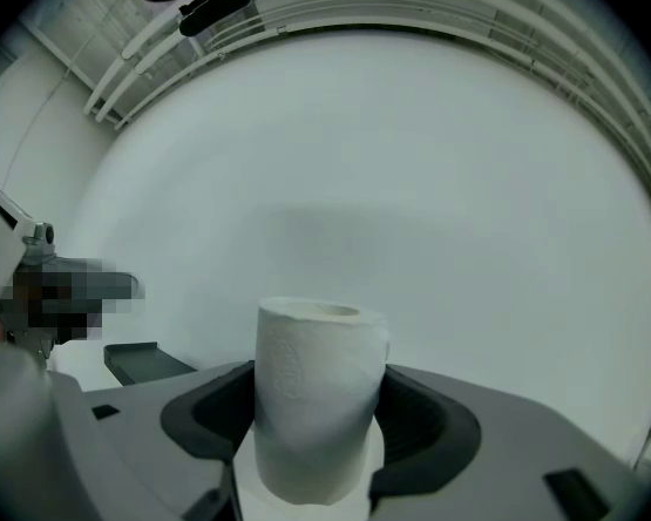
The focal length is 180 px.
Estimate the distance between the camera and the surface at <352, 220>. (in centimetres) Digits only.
21.6
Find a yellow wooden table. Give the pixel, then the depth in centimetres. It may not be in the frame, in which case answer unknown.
unknown
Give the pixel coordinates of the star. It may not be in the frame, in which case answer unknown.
unknown
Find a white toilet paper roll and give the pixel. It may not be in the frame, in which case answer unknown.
<319, 397>
